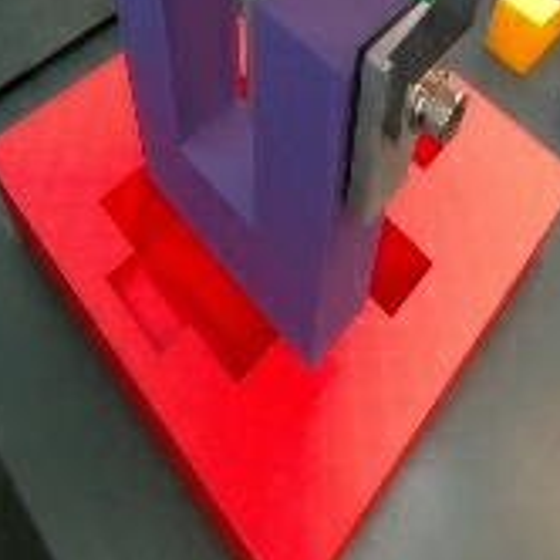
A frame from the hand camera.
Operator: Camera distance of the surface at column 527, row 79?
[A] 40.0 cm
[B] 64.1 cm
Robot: A
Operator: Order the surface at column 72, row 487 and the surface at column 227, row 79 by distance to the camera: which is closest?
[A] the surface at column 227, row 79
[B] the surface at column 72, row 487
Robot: A
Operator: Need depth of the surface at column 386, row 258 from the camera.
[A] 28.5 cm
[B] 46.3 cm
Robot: A
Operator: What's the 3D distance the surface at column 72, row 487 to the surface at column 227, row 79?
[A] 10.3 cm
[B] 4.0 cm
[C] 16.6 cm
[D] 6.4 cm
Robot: C
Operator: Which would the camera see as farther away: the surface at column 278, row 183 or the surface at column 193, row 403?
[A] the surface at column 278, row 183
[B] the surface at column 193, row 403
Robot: B
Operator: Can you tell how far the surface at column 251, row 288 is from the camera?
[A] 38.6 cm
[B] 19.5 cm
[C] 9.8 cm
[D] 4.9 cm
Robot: B
